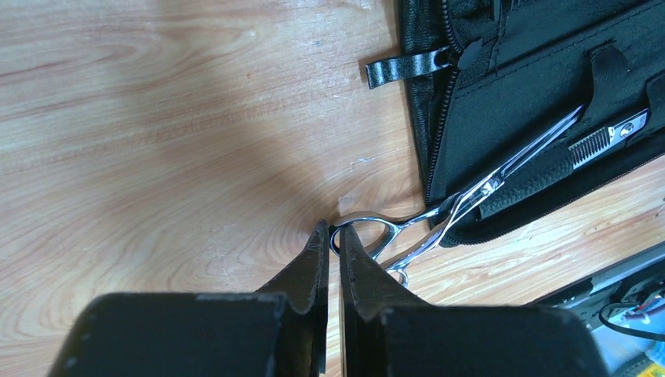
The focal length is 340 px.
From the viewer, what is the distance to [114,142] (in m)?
0.10

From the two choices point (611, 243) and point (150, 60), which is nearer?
point (150, 60)

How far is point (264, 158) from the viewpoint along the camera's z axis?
0.397ft

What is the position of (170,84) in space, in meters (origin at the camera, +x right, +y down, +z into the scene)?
(-0.048, -0.031, 0.096)

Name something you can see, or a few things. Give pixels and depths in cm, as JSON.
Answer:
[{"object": "case", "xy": [510, 103], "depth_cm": 13.8}, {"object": "toothed blade", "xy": [608, 133], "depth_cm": 16.7}]

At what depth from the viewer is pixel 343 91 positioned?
117 mm

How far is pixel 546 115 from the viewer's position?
0.15m

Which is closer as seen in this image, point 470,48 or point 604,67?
point 470,48

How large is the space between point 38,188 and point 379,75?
110mm

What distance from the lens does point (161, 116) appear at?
10.1 cm

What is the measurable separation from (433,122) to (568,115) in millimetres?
71

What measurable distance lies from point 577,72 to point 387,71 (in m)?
0.09

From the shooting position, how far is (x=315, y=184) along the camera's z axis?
136mm

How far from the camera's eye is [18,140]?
0.298 ft

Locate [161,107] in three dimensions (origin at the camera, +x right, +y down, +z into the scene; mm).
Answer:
(-52, -25, 99)

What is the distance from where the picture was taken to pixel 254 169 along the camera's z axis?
4.81 inches

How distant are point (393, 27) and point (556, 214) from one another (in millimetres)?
182

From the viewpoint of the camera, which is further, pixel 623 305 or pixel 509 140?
pixel 623 305
